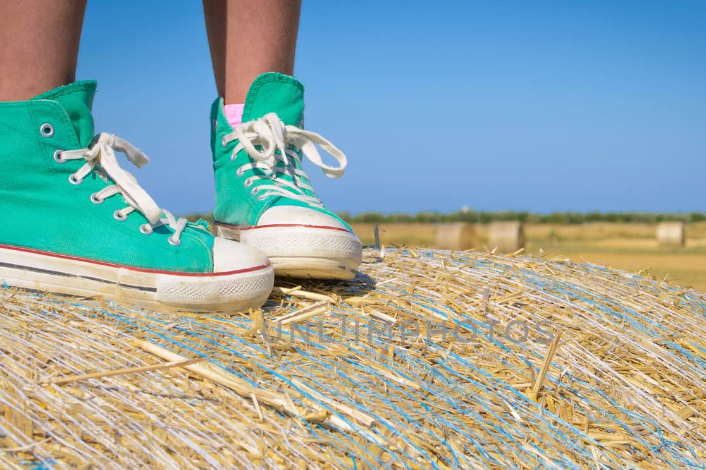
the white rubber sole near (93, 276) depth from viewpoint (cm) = 77.6
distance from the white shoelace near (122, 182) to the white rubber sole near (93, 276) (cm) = 7.3
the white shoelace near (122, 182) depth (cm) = 79.5
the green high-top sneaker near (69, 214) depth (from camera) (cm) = 77.6
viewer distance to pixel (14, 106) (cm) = 76.1
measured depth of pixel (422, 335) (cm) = 81.3
